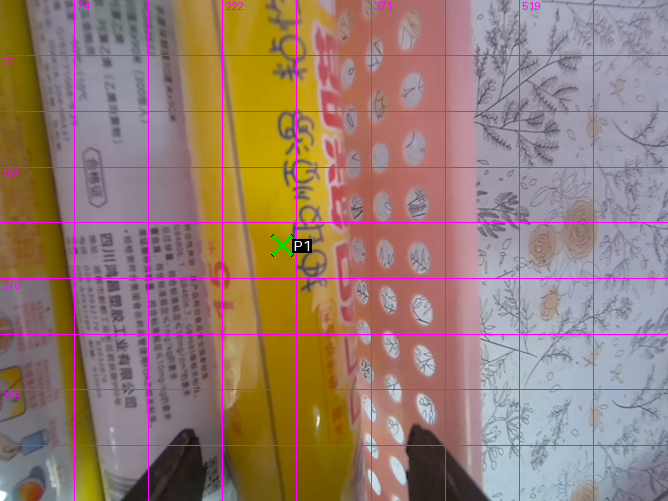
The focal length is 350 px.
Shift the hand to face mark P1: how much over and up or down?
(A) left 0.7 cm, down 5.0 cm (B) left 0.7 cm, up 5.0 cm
B

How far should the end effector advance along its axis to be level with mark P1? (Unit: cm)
1.2 cm

